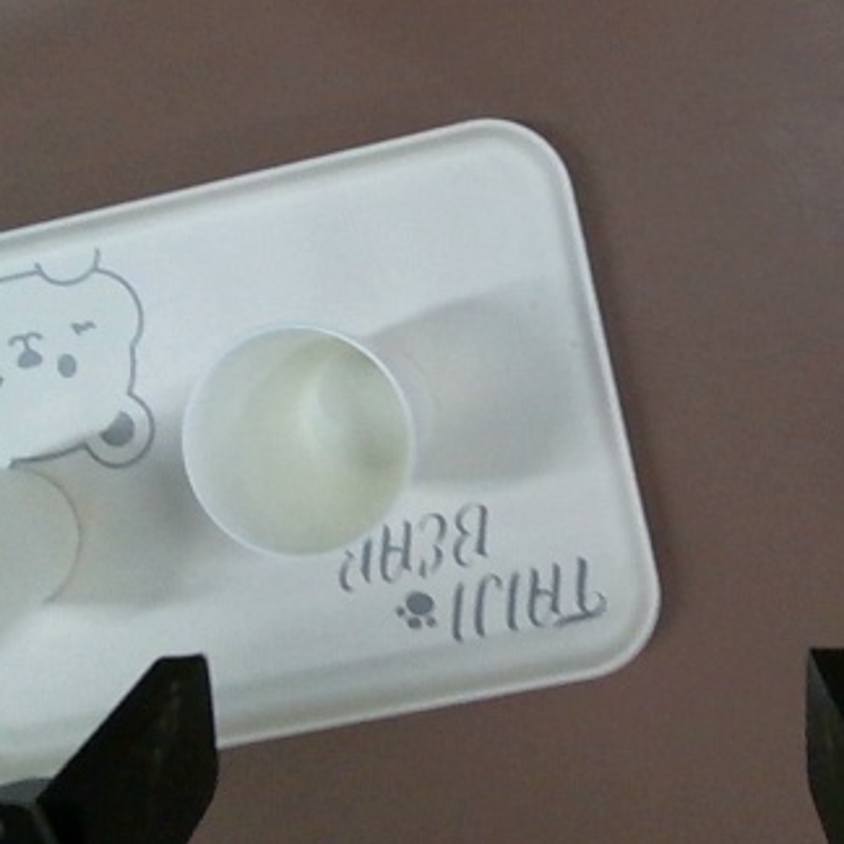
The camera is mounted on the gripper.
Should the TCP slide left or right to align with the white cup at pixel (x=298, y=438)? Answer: left
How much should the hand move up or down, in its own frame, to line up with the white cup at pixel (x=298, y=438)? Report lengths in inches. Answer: 1.0 in down
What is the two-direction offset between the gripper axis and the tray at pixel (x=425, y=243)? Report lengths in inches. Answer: 1.8 in left / 2.1 in up
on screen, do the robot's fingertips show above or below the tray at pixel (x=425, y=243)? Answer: below
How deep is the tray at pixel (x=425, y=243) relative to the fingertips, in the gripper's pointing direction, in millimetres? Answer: approximately 248 mm
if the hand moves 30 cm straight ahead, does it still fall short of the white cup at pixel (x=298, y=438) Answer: no
